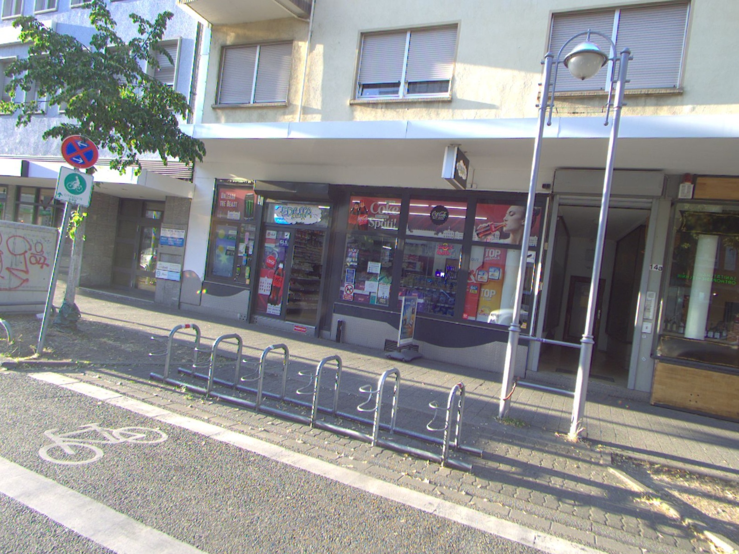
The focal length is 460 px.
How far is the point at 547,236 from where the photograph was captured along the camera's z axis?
317 inches

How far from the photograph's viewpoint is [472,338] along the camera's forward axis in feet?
27.9

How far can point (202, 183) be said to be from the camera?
11.8 meters

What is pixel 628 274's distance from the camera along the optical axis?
34.2 ft

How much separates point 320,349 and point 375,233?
8.44ft

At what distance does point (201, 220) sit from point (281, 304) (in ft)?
10.6

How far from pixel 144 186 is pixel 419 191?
630cm

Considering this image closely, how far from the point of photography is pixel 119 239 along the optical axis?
14.4 meters

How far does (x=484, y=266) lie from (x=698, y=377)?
389 cm

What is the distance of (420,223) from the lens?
913 cm

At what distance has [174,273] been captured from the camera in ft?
39.3

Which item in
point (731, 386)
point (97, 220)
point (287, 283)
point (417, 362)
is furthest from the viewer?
point (97, 220)

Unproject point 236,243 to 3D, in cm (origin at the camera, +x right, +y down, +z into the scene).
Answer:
(-319, -76, 1123)

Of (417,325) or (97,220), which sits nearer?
(417,325)

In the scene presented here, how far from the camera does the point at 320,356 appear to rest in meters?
8.05

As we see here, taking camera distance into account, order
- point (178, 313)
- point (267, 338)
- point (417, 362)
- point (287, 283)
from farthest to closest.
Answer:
point (178, 313)
point (287, 283)
point (267, 338)
point (417, 362)

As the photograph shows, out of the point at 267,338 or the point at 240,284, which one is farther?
the point at 240,284

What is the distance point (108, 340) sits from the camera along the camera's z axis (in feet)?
24.8

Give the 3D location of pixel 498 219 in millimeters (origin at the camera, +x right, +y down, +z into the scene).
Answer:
(2418, -1029, 8425)

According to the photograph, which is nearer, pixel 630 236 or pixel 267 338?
pixel 267 338

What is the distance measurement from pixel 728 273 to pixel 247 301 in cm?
1550

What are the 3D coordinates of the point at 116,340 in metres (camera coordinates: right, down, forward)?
(-4.07, 0.99, 7.61)

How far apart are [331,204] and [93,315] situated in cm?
536
